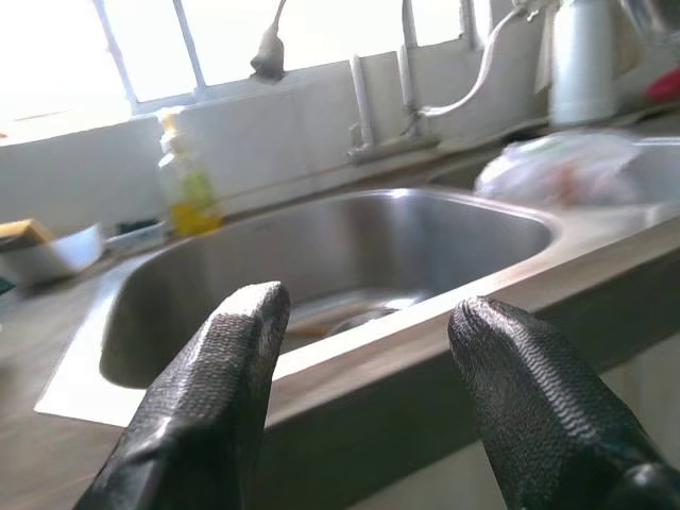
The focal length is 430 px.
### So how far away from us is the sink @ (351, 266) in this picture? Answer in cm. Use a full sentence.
In this image, the depth of the sink @ (351, 266) is roughly 75.0 cm.

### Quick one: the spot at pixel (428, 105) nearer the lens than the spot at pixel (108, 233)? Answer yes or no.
no

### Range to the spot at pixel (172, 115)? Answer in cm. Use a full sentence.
The distance from the camera to the spot at pixel (172, 115) is 63.1 cm.

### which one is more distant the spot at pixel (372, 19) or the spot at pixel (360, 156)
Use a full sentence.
Given the spot at pixel (372, 19) and the spot at pixel (360, 156), the farther one from the lens is the spot at pixel (372, 19).

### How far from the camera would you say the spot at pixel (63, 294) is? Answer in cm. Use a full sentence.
The spot at pixel (63, 294) lies at roughly 52.2 cm from the camera.

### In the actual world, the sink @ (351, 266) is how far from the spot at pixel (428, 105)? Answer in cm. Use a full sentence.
The distance from the sink @ (351, 266) to the spot at pixel (428, 105) is 34.9 cm.

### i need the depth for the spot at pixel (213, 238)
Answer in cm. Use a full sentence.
Measured from the camera, the spot at pixel (213, 238) is 67.2 cm away.

